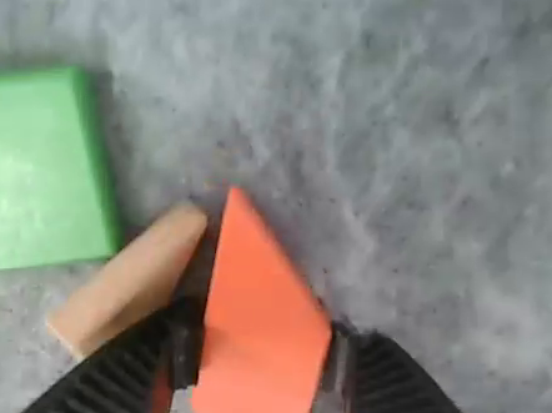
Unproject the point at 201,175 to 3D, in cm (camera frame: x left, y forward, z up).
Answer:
(1.4, 10.3, 0.6)

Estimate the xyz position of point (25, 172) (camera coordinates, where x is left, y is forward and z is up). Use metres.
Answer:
(0.042, 0.094, 0.006)

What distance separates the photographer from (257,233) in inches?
4.10

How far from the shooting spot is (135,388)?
9.6cm

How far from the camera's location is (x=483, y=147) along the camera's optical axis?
10.3 cm

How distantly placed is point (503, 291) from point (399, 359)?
0.025m

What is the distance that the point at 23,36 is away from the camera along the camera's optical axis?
0.094 metres

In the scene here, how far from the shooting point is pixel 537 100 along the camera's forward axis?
0.099 m

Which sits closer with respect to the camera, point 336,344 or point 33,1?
point 33,1

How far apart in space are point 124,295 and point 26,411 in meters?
0.026

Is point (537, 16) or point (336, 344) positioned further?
point (336, 344)

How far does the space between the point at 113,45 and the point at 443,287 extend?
0.076 metres

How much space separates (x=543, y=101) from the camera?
0.326 ft

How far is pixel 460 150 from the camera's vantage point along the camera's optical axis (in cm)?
10.3

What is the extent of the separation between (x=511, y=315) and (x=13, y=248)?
97mm

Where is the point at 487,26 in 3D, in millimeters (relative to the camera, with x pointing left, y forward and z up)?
(-34, 95, 29)

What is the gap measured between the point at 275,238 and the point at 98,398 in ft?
0.140

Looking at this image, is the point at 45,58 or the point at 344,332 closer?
the point at 45,58

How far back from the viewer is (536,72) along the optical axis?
9.8cm

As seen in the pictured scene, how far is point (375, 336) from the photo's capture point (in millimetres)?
117
